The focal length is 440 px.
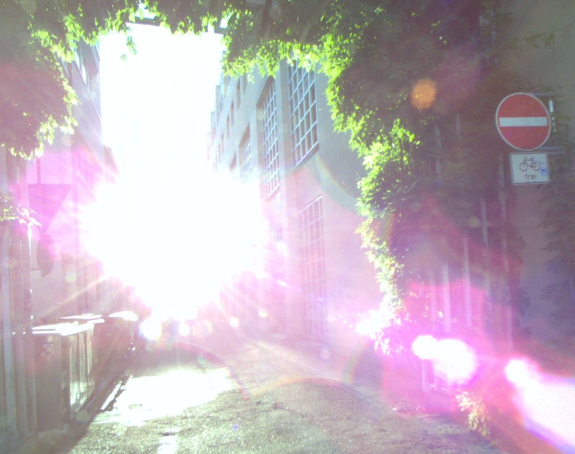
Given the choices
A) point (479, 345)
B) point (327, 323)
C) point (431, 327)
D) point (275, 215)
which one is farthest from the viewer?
point (275, 215)

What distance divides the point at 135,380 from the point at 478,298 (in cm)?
816

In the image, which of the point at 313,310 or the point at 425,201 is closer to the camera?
the point at 425,201

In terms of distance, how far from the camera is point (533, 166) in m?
4.20

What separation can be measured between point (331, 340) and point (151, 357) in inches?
267

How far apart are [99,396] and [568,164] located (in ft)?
26.8

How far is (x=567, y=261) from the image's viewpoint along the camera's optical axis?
164 inches

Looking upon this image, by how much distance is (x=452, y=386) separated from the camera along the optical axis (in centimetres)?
462

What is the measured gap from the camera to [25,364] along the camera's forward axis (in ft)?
14.1

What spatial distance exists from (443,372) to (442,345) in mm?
449

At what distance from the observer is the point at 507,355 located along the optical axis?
4.96 metres

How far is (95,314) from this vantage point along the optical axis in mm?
14918

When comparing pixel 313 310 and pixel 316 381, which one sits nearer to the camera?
pixel 316 381

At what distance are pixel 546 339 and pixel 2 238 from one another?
533 centimetres

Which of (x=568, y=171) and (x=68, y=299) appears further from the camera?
(x=68, y=299)

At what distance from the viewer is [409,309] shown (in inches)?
208

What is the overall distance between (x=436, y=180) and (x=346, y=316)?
5739 millimetres

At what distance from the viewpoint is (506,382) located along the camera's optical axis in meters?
4.10

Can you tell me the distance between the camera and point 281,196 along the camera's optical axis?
16.1m

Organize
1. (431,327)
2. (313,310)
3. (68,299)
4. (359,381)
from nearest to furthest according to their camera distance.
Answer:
(431,327), (359,381), (68,299), (313,310)

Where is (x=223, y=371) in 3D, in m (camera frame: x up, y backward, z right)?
(-3.57, -10.47, -1.55)

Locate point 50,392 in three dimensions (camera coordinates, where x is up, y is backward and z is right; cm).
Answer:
(-201, -518, -286)

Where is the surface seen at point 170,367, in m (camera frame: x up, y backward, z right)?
(-3.92, -11.85, -3.19)
